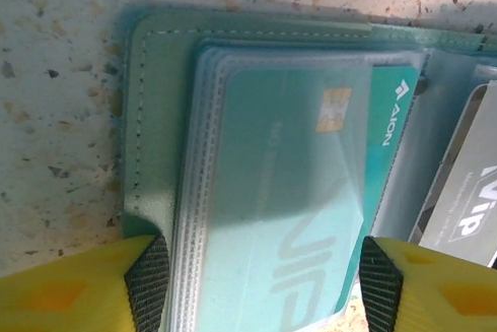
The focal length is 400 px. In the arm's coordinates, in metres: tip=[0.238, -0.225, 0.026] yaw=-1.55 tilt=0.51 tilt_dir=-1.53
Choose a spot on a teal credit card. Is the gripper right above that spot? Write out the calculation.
Teal credit card: pixel (289, 173)
Going straight down, the gripper lands at: (253, 242)
Offset right in the picture ≈ 0.009 m
Offset up in the picture ≈ 0.018 m
Picture right, in the arm's axes = (cos(yaw), sin(yaw)) = (cos(-1.55), sin(-1.55)) = (0.021, -1.000)
Picture up, in the arm's axes = (-sin(yaw), cos(yaw)) = (1.000, 0.021)
Move = offset right * picture right + offset up * picture up = 0.009 * (0.021, -1.000) + 0.018 * (1.000, 0.021) = (0.018, -0.009) m
New position = tip + move = (0.238, -0.225) + (0.018, -0.009) = (0.256, -0.234) m
Distance to move = sqrt(0.018^2 + (-0.009)^2) = 0.02012 m
Lined up (within 0.02 m)? 0.02012 >= 0.02, so no
